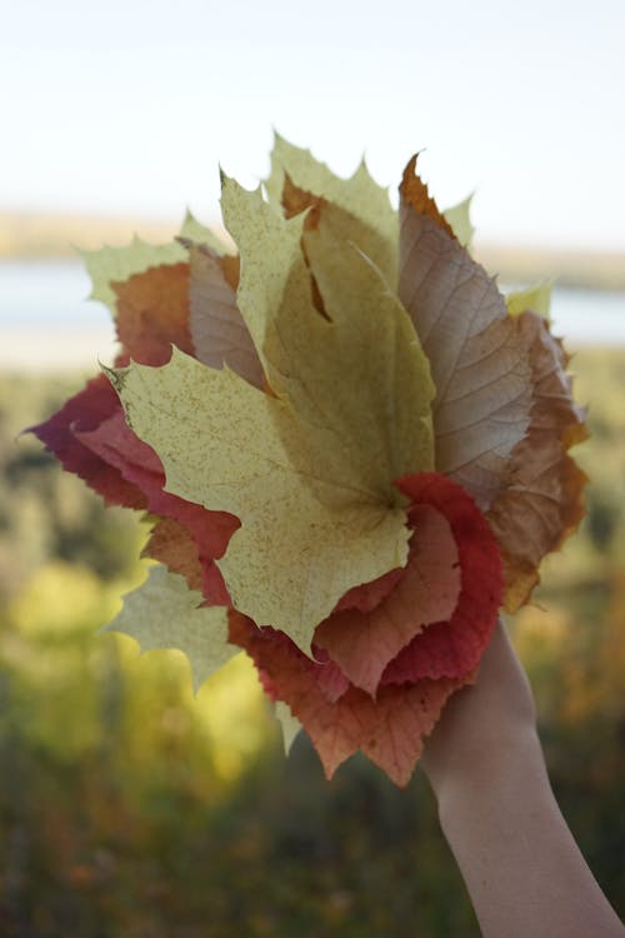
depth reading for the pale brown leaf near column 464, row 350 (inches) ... 29
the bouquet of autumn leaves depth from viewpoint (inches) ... 29
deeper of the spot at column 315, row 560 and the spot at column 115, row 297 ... spot at column 115, row 297
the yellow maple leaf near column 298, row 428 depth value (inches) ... 29
